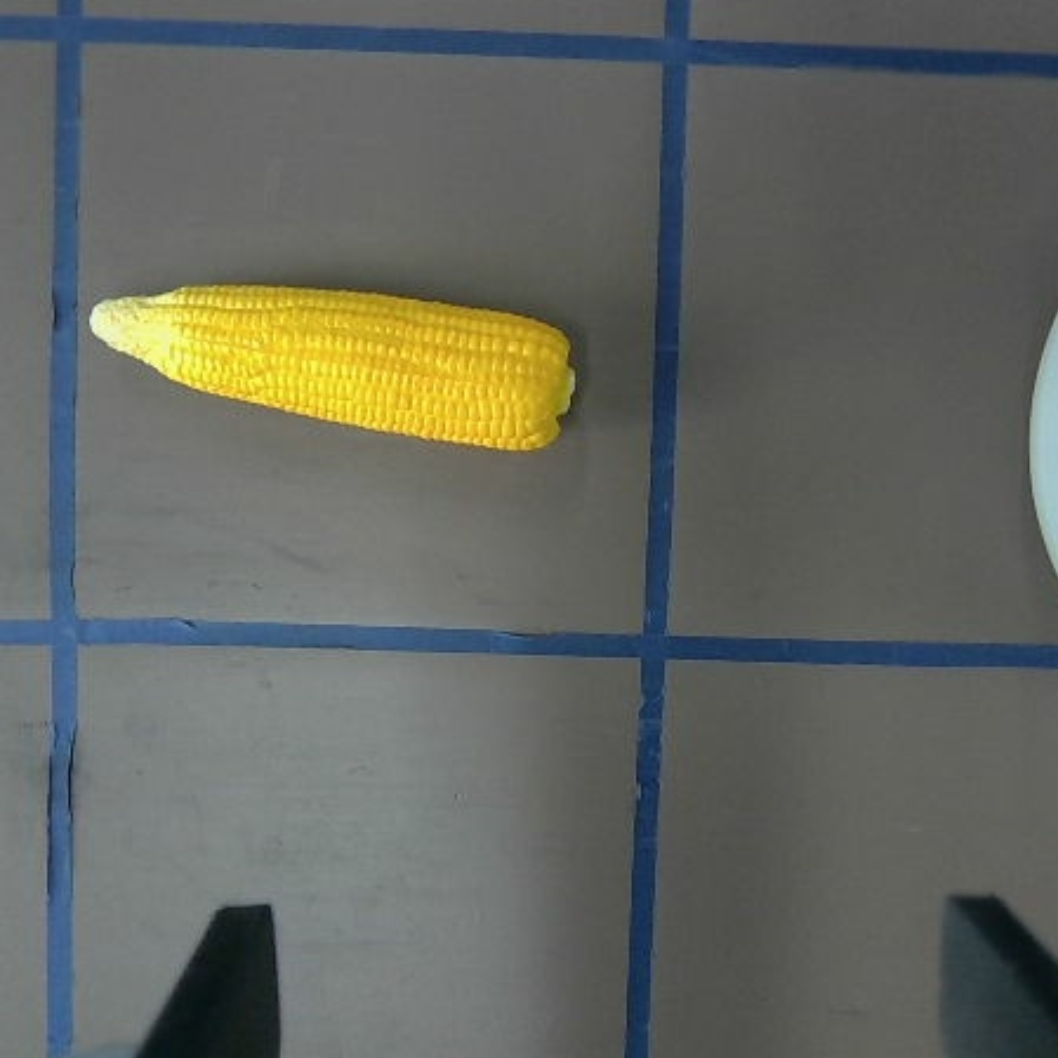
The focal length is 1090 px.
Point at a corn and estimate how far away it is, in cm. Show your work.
Position in the image: (432, 371)
Edges: (90, 319), (570, 391)
Size in the image = √((570 - 90)² + (391 - 319)²) = 485 px
Physical size ≈ 18.3 cm
Distance from the camera = focal length × physical size / size in the image = 1090 × 18.3 / 485 = 41.1 cm
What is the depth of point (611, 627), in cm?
44.3
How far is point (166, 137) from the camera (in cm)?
43.0
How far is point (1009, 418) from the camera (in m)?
0.440
